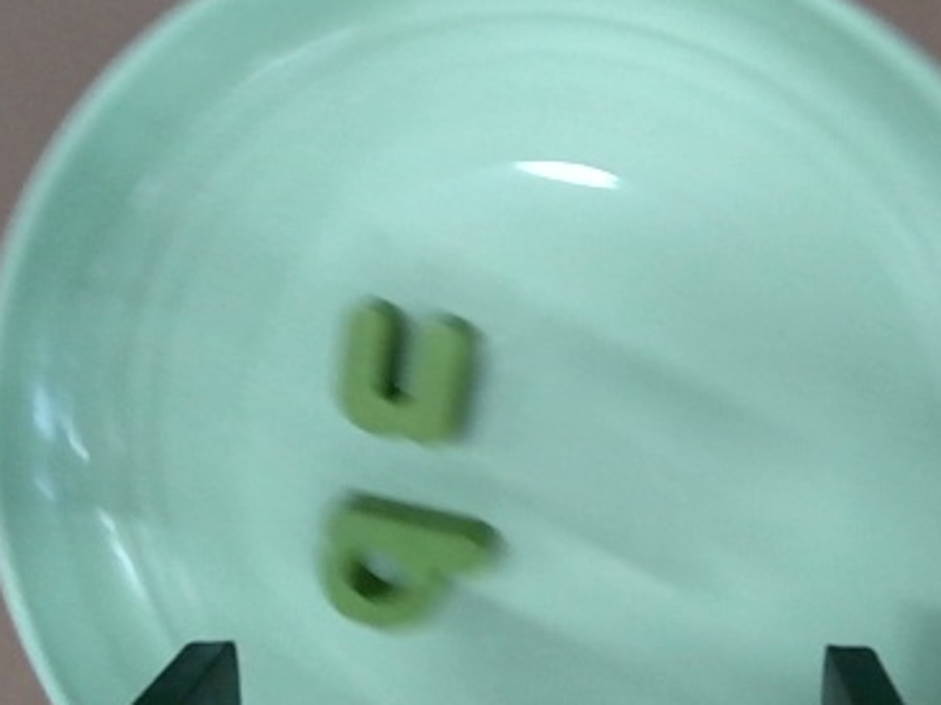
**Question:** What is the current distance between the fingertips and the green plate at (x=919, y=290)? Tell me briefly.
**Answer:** Close to 95mm.

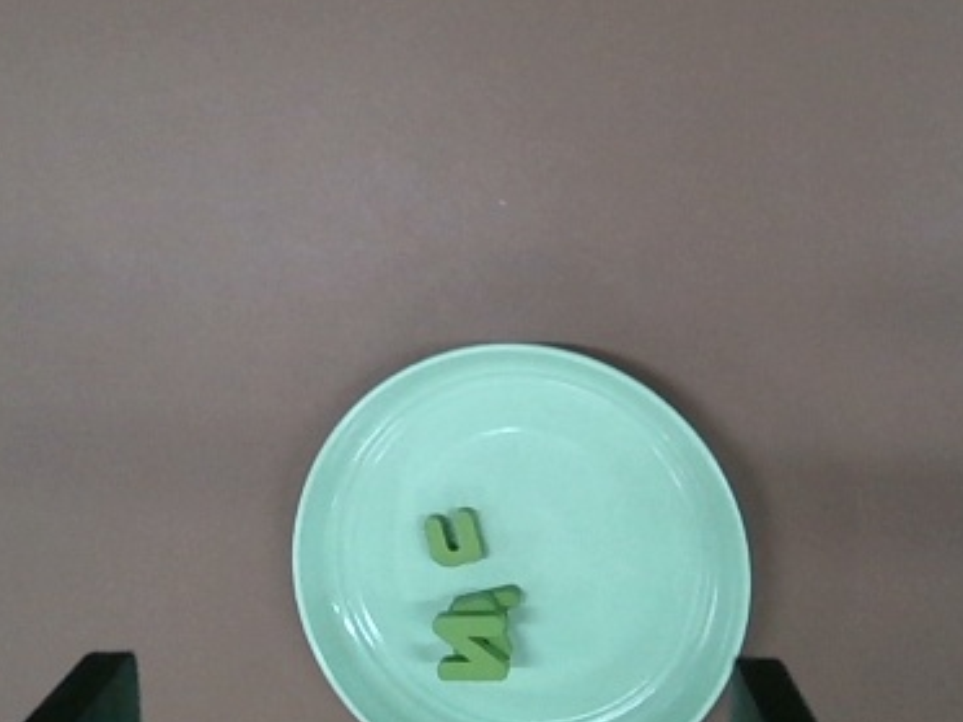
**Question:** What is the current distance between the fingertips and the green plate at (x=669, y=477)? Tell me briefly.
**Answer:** Close to 285mm.

